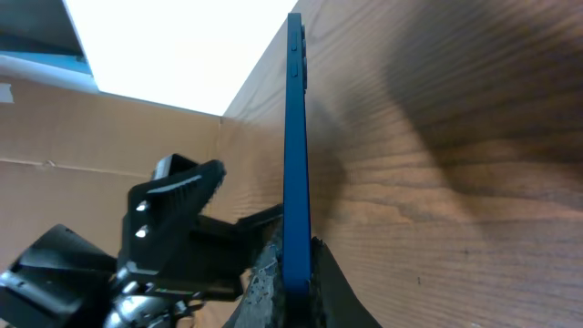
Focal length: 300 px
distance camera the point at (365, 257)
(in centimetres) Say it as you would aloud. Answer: twenty-three centimetres
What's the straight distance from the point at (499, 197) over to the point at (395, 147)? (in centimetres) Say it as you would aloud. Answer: eight centimetres
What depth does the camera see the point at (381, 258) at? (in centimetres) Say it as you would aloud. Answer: twenty-two centimetres
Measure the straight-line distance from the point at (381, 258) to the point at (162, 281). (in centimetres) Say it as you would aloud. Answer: fifteen centimetres
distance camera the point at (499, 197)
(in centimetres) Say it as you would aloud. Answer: fifteen centimetres
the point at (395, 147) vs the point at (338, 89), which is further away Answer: the point at (338, 89)
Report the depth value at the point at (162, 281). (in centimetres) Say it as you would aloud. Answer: twenty centimetres
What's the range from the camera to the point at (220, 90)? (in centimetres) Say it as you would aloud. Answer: seventy-seven centimetres
